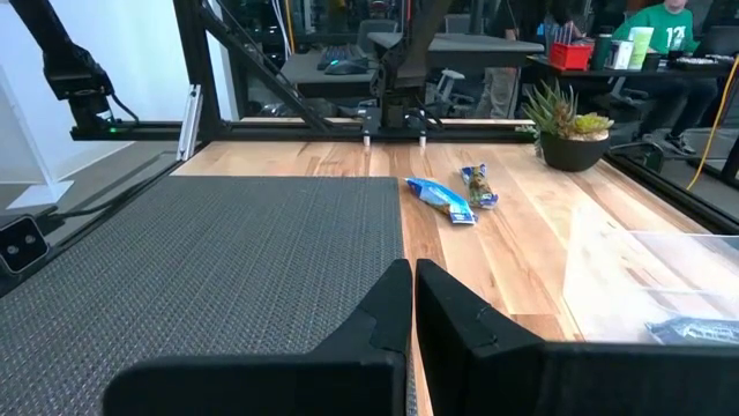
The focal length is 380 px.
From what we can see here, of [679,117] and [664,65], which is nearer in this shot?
[664,65]

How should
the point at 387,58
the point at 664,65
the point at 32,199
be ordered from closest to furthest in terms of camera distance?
the point at 387,58 → the point at 32,199 → the point at 664,65

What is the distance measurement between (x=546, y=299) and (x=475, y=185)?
8.01 inches

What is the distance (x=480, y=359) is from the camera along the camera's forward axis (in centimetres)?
5.5

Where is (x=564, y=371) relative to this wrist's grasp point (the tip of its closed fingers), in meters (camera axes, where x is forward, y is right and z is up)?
(-0.074, 0.007, 0.003)

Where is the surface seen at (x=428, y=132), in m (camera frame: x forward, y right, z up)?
(0.738, 0.110, 0.151)

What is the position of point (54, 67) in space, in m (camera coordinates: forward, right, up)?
(0.634, -0.541, 0.241)

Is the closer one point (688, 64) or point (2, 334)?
point (2, 334)

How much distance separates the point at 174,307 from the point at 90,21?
284.0 centimetres

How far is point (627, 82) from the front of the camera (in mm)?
2562

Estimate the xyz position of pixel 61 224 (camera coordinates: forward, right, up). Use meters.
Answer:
(0.428, -0.358, -0.018)

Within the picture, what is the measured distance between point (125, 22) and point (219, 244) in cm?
294.6

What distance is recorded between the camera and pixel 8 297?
32.5cm

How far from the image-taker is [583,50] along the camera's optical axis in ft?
7.251

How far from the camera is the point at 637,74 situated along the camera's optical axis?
2.262 meters

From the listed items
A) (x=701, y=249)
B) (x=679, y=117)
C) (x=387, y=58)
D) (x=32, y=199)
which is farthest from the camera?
(x=679, y=117)

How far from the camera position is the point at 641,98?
102.08 inches

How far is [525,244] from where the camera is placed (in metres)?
0.407

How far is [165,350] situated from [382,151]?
480 millimetres

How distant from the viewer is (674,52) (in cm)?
242.4

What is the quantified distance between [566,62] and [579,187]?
6.859 feet

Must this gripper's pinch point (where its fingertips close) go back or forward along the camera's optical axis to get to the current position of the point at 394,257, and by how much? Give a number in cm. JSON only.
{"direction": "forward", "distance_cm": 27.5}

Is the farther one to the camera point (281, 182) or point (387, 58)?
point (387, 58)

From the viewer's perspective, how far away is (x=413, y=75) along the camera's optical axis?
0.668 meters

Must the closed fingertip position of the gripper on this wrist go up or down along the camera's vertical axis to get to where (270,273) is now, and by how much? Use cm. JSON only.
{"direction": "down", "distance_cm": 4.3}

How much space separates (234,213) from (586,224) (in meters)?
0.428

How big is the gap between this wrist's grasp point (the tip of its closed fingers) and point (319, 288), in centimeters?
24.5
